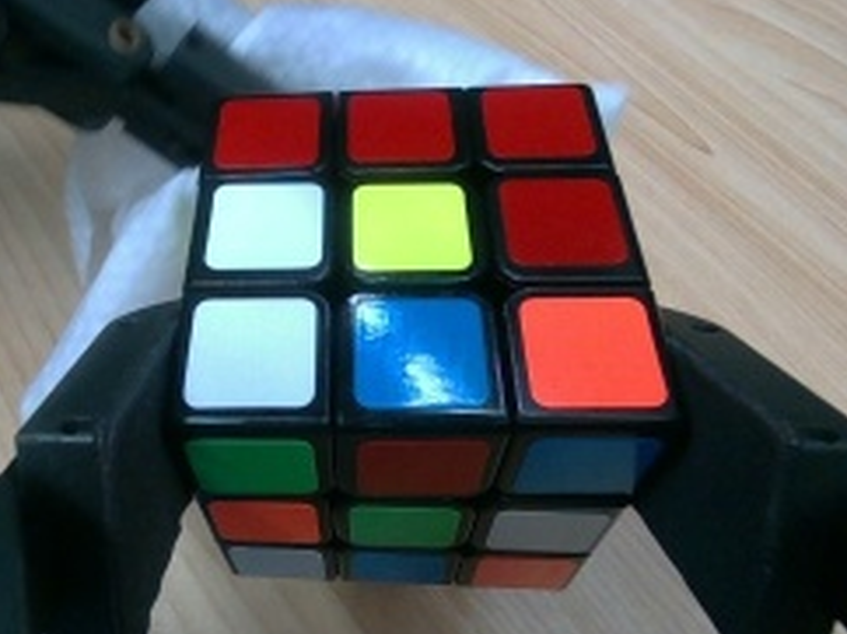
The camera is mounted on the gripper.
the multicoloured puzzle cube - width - 4.7cm.
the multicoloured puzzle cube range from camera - 7.1cm.
